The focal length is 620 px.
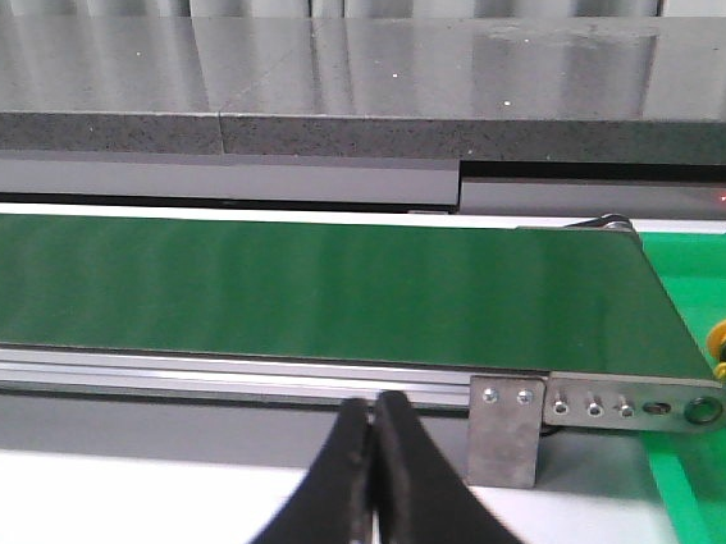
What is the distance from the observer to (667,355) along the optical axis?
29.1 centimetres

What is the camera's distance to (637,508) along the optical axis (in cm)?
30.0

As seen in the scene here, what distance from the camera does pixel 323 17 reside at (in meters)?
1.132

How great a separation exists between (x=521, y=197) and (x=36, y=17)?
41.25 inches

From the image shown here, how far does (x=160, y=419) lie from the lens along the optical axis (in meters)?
0.372

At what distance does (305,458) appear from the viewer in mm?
340

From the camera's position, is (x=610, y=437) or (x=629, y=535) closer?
(x=629, y=535)

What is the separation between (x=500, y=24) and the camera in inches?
40.40

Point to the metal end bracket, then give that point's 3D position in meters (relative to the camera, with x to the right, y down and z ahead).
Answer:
[603, 408], at (0.108, 0.062, 0.281)

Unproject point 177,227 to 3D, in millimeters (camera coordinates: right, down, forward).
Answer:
(-127, -31, 433)

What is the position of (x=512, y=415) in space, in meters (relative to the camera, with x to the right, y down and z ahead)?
(0.070, 0.067, 0.292)

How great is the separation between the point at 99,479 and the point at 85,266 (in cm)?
12.9

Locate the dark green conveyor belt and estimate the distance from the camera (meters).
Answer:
(310,291), 0.354 meters

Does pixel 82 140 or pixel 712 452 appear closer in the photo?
pixel 712 452

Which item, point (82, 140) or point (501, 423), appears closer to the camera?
point (501, 423)

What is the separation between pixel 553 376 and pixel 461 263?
113mm

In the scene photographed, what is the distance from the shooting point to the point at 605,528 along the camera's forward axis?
0.292 metres

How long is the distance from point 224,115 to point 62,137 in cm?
16.7

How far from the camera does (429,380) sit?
29.4cm
